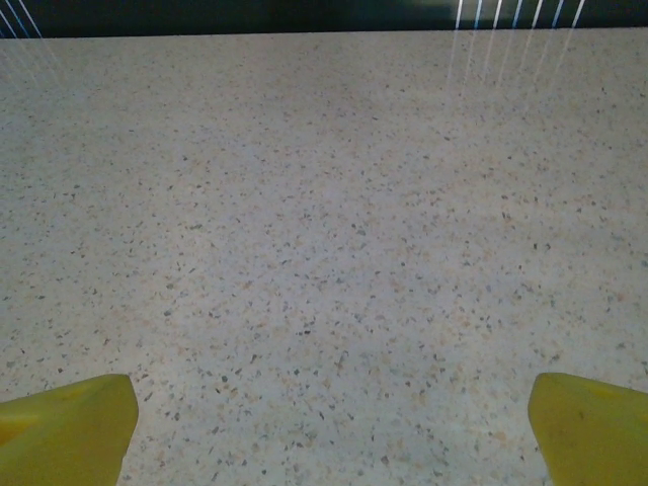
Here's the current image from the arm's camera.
Guess how far pixel 454,353 is from the lens. I need it in mm. Just the number.
=> 179
how far away is pixel 165,173 from the camera in this shot
I need it in mm. Just the number.
=> 282
From this vantage point, how far off is pixel 151,35? I need it in mm. Just the number.
=> 471
What is the depth value of pixel 257,462? I need it in mm. Just the number.
=> 157
Depth reading at pixel 39,136? I need it in mm. Just the number.
=> 330
Guess how far pixel 432,147 is from the lens. I need it in mm. Just the number.
=> 277
I'd like the distance from the camera to pixel 541,408. I need it in mm. Just the number.
=> 90
